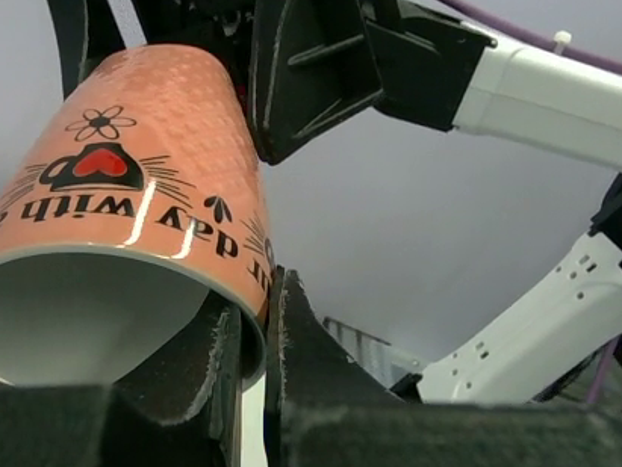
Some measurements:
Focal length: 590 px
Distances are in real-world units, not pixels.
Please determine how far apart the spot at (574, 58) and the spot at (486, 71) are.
8.9 cm

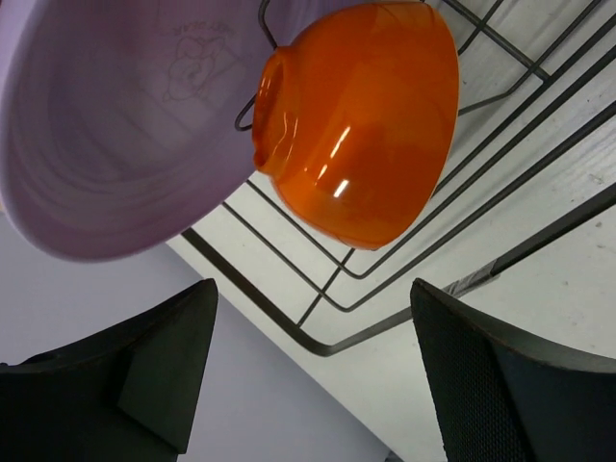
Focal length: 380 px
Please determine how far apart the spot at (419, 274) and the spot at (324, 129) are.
20.6 cm

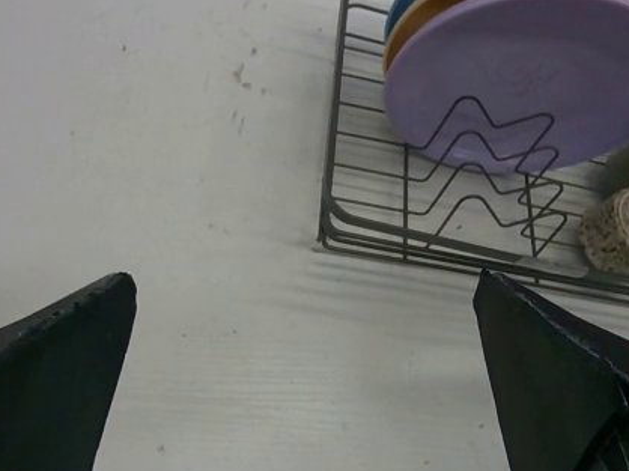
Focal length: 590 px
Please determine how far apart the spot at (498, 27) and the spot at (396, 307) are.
20.7 cm

